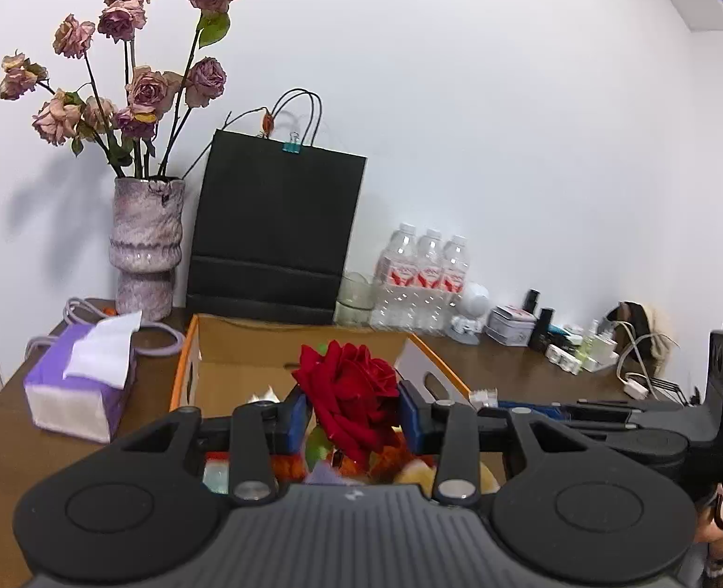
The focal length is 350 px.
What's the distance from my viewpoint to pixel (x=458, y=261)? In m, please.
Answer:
0.730m
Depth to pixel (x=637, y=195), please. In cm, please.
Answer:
90.0cm
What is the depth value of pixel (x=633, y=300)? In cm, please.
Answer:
105.8cm
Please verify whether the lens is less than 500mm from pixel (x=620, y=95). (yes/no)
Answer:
No
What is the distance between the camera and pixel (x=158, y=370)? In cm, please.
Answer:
40.3cm
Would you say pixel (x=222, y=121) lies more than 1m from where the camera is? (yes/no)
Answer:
No
